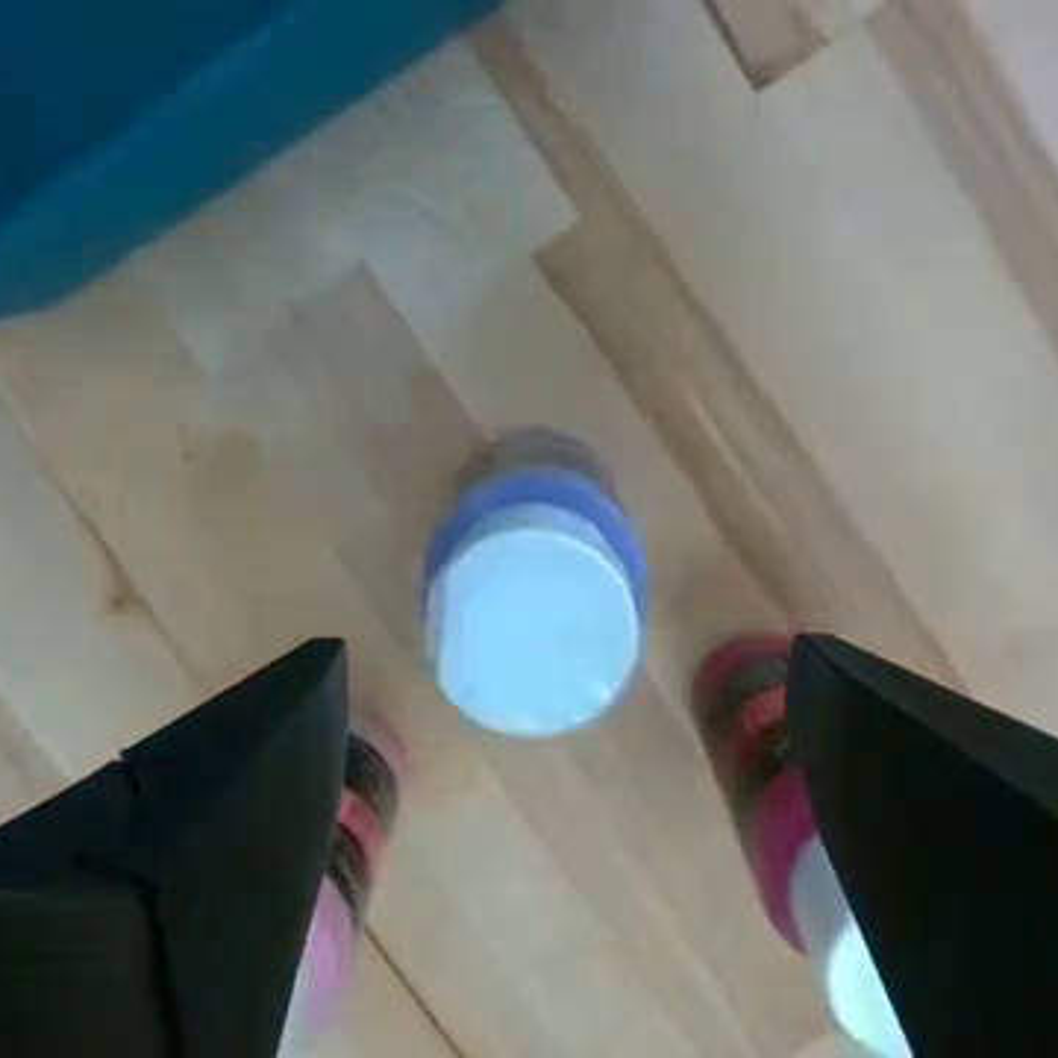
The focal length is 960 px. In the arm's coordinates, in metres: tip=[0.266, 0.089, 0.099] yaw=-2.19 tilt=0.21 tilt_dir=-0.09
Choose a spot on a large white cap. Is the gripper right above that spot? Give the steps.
Large white cap: pixel (536, 627)
Where the gripper would land: (592, 658)
Error right in the image: about -0.007 m
Error up in the image: about 0.003 m
Image right, in the arm's axes = (cos(yaw), sin(yaw)) = (cos(-2.19), sin(-2.19)) = (-0.580, -0.814)
Image up, in the arm's axes = (-sin(yaw), cos(yaw)) = (0.814, -0.580)
Move = error right * image right + error up * image up = -0.007 * (-0.580, -0.814) + 0.003 * (0.814, -0.580) = (0.007, 0.004) m
Target = tip + move = (0.266, 0.089) + (0.007, 0.004) = (0.273, 0.093) m
Distance to move = sqrt(0.007^2 + 0.004^2) = 0.008 m
Lined up (within 0.02 m)? 0.008 < 0.02, so yes
